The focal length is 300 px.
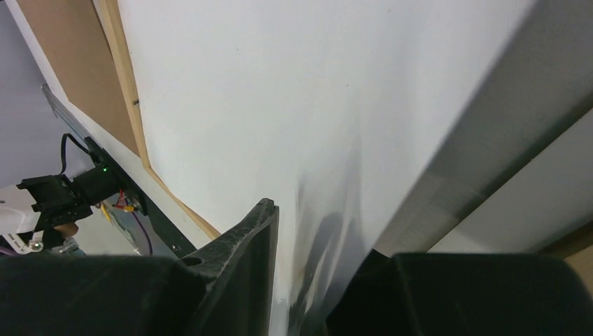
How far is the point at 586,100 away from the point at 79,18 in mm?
417

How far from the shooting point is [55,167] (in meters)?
0.803

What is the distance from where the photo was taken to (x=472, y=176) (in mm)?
120

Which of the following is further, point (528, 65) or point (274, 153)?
point (274, 153)

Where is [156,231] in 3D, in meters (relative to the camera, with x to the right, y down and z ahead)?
(-0.277, 0.128, 0.606)

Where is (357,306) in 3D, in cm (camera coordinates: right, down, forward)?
(1.1, 2.3, 5.0)

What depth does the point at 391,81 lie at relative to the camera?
0.121 meters

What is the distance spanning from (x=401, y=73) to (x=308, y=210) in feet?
0.384

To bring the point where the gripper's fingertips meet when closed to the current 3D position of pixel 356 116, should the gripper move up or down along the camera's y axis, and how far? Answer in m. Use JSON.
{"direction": "up", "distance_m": 0.042}

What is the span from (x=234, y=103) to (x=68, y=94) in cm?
51.0

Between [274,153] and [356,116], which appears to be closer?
[356,116]

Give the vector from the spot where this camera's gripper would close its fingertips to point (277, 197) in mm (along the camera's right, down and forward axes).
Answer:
(-9, 4, 78)

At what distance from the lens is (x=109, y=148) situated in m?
0.537

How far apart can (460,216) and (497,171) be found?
29mm

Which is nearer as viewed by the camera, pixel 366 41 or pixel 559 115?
pixel 559 115

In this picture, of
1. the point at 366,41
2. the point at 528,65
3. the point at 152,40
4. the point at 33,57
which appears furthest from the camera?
the point at 33,57

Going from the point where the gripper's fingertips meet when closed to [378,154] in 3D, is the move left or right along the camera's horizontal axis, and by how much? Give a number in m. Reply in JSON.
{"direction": "right", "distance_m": 0.043}

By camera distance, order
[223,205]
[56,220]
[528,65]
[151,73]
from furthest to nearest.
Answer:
[56,220] > [223,205] > [151,73] > [528,65]

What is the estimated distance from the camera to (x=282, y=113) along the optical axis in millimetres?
177

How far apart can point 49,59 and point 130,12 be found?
394mm

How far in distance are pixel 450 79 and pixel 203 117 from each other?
18.9 cm

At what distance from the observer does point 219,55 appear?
191mm

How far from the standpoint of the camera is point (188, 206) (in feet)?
1.296

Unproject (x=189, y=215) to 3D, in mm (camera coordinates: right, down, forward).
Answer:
(-137, 63, 398)

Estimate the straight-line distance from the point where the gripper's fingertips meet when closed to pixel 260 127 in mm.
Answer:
69

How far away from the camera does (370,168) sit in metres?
0.152

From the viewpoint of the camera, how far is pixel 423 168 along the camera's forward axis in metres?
0.132
